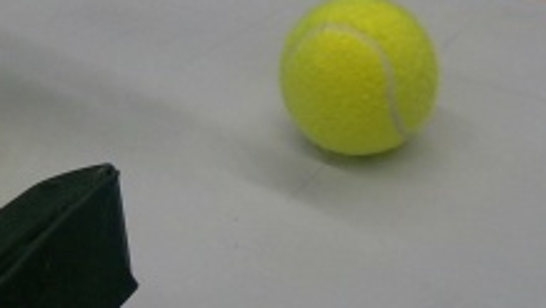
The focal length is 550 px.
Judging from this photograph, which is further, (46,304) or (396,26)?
(396,26)

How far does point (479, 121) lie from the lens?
25.7cm

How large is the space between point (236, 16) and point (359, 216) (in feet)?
0.695

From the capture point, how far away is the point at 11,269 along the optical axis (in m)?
0.065

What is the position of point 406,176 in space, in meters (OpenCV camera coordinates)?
(0.057, 0.010, 0.226)

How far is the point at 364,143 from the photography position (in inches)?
8.46

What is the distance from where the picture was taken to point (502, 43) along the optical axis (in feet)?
1.061

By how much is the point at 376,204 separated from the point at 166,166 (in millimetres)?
92

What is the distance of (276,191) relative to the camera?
0.732ft

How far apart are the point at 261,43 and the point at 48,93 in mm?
121

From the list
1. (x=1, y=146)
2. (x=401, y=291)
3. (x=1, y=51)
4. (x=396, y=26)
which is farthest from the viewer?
(x=1, y=51)

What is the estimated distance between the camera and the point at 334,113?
20.8 cm

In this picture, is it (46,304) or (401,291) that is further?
(401,291)

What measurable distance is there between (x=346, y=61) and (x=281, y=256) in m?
0.075

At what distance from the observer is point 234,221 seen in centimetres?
21.0

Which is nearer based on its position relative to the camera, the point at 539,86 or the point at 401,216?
the point at 401,216

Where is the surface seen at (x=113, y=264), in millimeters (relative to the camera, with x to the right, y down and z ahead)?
(-24, 17, 87)

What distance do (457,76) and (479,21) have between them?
0.083 m

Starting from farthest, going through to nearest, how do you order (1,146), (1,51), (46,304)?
(1,51) → (1,146) → (46,304)

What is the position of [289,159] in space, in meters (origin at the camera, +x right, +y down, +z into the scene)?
(0.008, 0.002, 0.241)

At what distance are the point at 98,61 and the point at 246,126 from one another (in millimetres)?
114

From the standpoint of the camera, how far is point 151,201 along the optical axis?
8.80 inches

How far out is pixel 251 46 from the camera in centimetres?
33.6
